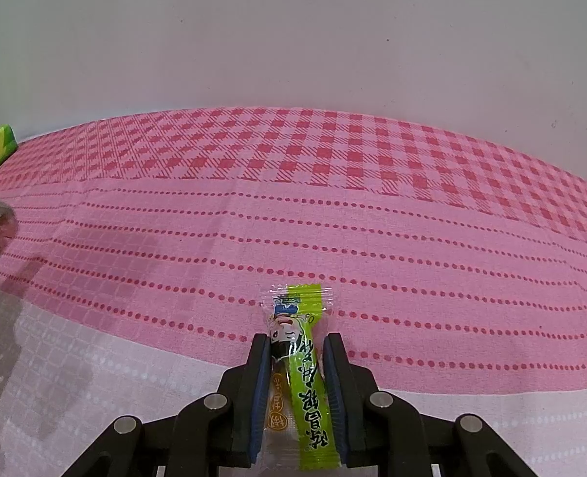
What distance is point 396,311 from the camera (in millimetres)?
136

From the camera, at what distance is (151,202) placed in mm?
202

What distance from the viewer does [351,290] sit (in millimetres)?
146

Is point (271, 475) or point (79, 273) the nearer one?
point (271, 475)

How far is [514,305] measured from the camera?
134 millimetres

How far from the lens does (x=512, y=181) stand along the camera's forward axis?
0.222m

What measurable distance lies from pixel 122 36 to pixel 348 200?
356 mm

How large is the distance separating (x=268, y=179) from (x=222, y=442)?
0.179 metres

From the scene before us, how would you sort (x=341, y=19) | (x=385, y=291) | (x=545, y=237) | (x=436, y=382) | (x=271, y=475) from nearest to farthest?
(x=271, y=475), (x=436, y=382), (x=385, y=291), (x=545, y=237), (x=341, y=19)

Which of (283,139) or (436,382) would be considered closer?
(436,382)

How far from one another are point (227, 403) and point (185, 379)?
0.172 feet

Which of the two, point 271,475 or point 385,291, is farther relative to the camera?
point 385,291

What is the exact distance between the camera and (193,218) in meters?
0.187

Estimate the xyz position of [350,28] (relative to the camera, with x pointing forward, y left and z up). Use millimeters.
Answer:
(240, -55, 210)

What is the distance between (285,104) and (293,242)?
0.209 metres

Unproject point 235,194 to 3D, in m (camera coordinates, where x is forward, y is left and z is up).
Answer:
(0.201, 0.039, 0.030)

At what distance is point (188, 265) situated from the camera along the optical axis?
15.9 cm

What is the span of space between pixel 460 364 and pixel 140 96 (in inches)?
17.13

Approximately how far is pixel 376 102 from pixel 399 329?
248mm

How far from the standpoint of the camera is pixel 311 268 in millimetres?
156

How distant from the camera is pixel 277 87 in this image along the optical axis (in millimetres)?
300

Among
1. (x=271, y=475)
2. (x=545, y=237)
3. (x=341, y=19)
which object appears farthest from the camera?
(x=341, y=19)

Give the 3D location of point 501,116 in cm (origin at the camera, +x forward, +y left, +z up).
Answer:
(25.2, -22.5, 14.1)
